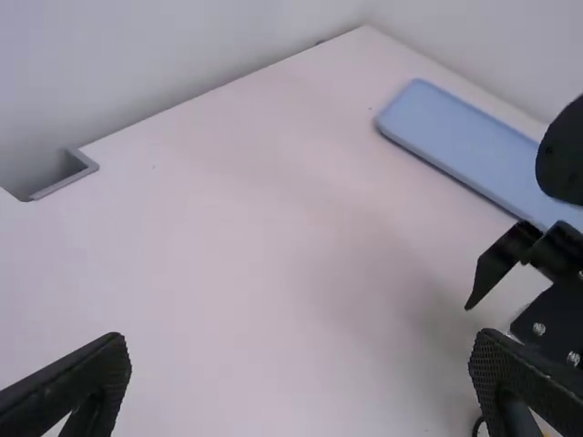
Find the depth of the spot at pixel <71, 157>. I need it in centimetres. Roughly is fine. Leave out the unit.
32

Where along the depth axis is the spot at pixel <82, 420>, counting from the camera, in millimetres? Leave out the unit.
80

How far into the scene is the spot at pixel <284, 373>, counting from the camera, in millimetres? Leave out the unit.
249

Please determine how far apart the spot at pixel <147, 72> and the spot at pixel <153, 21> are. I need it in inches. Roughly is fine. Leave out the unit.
2

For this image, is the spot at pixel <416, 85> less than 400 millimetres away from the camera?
No.

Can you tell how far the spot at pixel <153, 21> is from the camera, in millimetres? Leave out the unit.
334

